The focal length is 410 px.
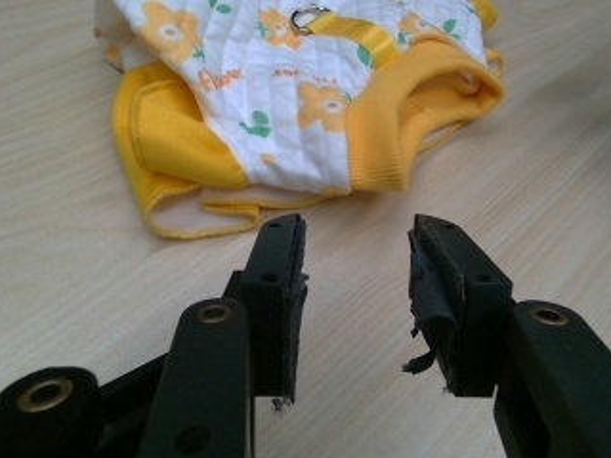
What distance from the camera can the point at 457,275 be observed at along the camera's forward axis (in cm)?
7.7

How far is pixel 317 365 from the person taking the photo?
0.464 ft

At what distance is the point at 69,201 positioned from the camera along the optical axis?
16.6 centimetres

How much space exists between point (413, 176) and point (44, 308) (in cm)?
16.1

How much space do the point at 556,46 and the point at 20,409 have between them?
37.5 cm

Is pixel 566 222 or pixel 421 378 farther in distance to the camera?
pixel 566 222

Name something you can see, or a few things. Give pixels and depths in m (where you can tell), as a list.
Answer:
- yellow armhole cuff [176, 144]: 0.146 m
- metal ring [306, 18]

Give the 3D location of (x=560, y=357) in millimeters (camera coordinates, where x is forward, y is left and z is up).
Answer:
(59, -38, -19)

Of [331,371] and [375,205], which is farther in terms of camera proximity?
[375,205]

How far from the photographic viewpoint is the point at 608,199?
212 mm

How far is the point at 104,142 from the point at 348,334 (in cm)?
13.6

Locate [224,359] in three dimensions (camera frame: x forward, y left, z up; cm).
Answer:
(5.9, 1.1, -1.8)

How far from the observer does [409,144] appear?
183 millimetres

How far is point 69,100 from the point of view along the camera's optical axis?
198 mm

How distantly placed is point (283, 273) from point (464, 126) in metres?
0.194

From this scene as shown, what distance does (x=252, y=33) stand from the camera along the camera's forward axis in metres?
0.199

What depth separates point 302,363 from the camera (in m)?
0.141

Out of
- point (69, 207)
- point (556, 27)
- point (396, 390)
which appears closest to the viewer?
point (396, 390)
